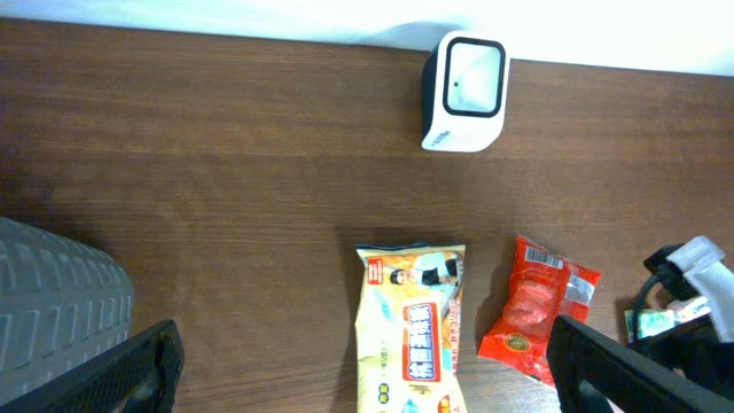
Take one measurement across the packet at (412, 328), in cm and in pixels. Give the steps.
Actual span ≈ 11.9 cm
Edge pixels: (356, 329), (459, 328)
Span in pixels = √((459 − 356)² + (329 − 328)²) = 103 px
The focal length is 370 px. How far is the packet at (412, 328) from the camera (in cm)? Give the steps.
Distance = focal length × actual span ÷ span in pixels = 370 × 11.9 ÷ 103 = 42.7 cm
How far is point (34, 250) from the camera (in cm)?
19.7
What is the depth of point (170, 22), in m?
0.430
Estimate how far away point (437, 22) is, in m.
0.453
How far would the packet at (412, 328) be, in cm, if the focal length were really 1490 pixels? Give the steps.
Distance = focal length × actual span ÷ span in pixels = 1490 × 11.9 ÷ 103 = 172.1 cm
